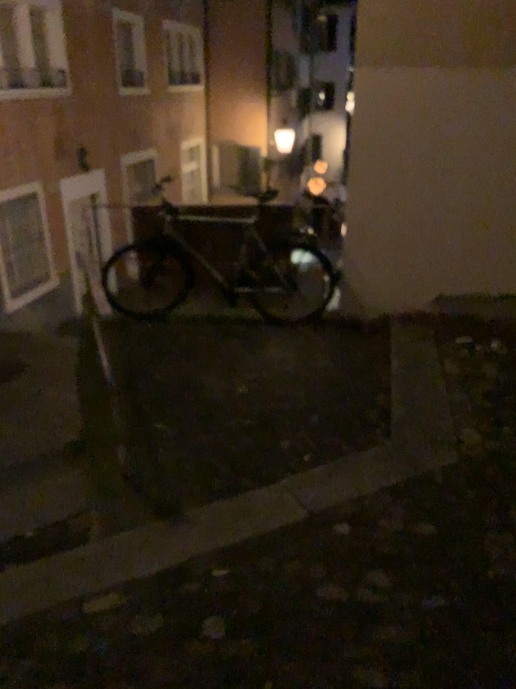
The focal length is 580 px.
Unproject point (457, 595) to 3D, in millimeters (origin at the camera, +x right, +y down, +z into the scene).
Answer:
(664, 855, 1922)

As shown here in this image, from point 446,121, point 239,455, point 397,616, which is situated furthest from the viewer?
point 446,121

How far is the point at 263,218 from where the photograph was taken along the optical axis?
15.0 feet

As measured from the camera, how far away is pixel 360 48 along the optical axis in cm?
382

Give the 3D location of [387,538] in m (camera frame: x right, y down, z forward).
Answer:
(0.49, 0.76, 2.19)

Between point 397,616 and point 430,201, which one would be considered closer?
point 397,616

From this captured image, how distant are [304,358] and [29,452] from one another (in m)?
2.20

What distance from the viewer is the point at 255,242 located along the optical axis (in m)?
4.60

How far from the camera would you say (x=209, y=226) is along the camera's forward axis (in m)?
4.59

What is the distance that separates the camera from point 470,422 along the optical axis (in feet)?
9.78

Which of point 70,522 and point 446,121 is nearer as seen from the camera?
point 70,522

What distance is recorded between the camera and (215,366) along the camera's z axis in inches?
154

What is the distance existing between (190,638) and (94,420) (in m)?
1.69

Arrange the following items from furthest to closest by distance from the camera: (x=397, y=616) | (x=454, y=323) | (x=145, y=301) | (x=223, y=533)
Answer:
(x=145, y=301) > (x=454, y=323) > (x=223, y=533) > (x=397, y=616)

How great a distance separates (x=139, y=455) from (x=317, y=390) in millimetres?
1166

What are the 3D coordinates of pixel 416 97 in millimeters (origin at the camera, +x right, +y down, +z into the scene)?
(1069, -1605, 3875)

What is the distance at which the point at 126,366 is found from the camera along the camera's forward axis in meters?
3.92

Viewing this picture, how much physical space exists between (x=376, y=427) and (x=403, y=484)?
0.60 m

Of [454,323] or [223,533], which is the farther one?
[454,323]

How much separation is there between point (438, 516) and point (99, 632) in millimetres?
1328

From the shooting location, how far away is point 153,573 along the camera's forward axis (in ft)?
6.78

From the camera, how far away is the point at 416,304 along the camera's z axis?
4.41 meters

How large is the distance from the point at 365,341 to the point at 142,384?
1.65 metres
